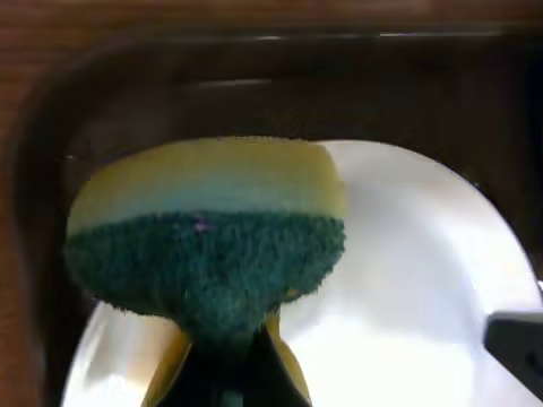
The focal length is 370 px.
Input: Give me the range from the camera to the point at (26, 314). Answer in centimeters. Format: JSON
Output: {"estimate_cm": 11.3}
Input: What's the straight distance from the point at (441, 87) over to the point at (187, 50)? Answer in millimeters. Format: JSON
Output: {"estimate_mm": 114}
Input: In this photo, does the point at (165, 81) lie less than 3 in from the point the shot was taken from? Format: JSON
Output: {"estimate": false}
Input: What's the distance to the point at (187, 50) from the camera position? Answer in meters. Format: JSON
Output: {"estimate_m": 0.131}
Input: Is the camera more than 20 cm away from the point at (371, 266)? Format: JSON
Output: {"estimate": false}
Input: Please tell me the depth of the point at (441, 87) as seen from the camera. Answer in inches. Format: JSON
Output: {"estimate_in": 6.8}
